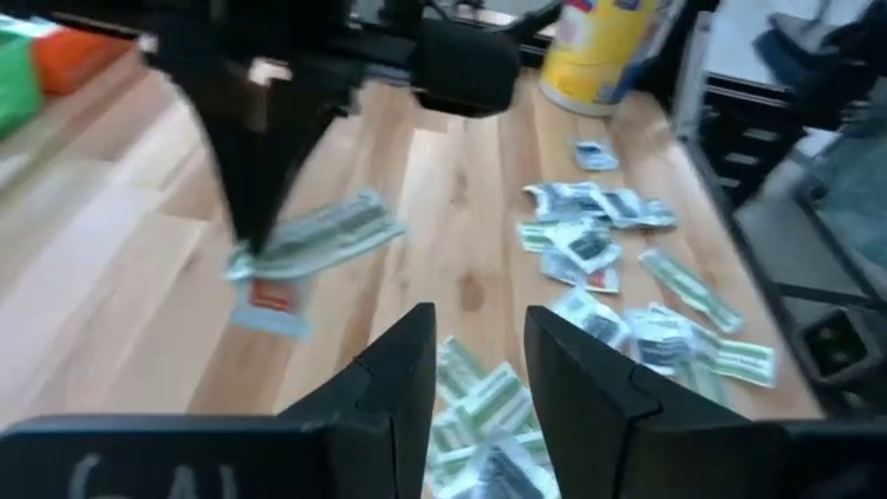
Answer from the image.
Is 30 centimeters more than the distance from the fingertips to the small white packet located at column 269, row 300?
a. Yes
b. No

a. Yes

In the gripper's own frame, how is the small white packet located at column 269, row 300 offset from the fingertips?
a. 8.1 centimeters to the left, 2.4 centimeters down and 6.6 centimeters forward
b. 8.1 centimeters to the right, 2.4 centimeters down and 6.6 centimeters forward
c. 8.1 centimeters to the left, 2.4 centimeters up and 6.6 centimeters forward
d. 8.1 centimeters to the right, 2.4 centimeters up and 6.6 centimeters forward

a. 8.1 centimeters to the left, 2.4 centimeters down and 6.6 centimeters forward

